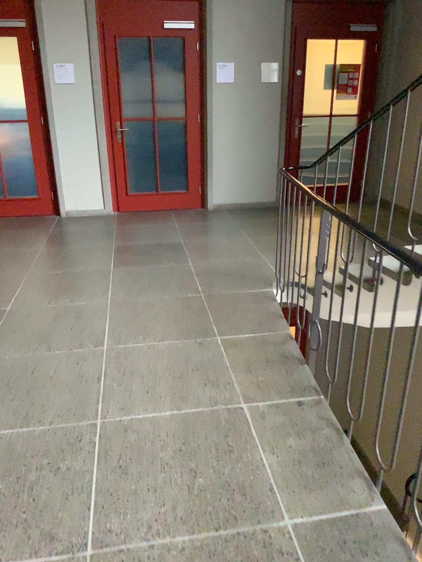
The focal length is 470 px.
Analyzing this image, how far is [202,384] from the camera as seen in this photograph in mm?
2445

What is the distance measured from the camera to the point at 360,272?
1.99 meters

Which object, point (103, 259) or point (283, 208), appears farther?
point (103, 259)

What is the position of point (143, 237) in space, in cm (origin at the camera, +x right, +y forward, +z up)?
(-70, 488, 39)

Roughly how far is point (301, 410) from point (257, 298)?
1.30 m

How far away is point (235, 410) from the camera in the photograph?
224cm

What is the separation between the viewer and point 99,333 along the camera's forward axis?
2.93 meters

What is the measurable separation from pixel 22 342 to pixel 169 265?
1550 mm

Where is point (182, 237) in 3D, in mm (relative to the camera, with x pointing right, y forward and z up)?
(-290, 4895, 396)

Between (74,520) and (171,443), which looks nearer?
(74,520)

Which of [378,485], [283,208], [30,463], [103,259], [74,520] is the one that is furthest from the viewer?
[103,259]

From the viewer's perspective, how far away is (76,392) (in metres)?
2.36

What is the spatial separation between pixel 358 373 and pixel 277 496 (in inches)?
22.9

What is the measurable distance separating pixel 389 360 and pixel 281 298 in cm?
157

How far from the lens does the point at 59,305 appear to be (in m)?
3.33

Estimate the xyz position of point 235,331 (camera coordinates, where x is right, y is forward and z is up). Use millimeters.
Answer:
(159, 2969, -361)

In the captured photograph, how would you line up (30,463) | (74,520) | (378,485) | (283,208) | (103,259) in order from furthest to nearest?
(103,259), (283,208), (30,463), (378,485), (74,520)

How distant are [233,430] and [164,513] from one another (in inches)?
20.7

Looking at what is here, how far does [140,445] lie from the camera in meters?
2.01

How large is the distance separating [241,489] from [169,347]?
3.72 ft

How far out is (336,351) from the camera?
2.18 metres

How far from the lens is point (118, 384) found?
2436mm

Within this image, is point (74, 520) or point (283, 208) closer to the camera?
point (74, 520)
